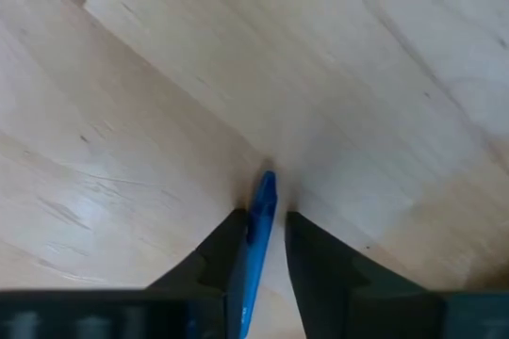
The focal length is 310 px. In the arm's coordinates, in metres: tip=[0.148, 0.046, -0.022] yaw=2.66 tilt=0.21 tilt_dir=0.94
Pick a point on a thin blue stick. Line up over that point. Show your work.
Thin blue stick: at (260, 226)
Going straight down, the gripper lands at: (270, 219)
Error right in the image ≈ -0.004 m
Error up in the image ≈ 0.008 m (as if seen from straight overhead; perspective puts the point's pixel below the landing spot)
Image right, in the arm's axes = (cos(yaw), sin(yaw)) = (cos(2.66), sin(2.66)) = (-0.886, 0.463)
Image up, in the arm's axes = (-sin(yaw), cos(yaw)) = (-0.463, -0.886)
Move = error right × image right + error up × image up = -0.004 × (-0.886, 0.463) + 0.008 × (-0.463, -0.886) = (0.000, -0.009) m
Goal = tip + move = (0.148, 0.046) + (0.000, -0.009) = (0.148, 0.037) m
Distance to move = √(0.000² + (-0.009)²) = 0.009 m
Lined up before the move (within 0.02 m)? 0.009 < 0.02, so yes
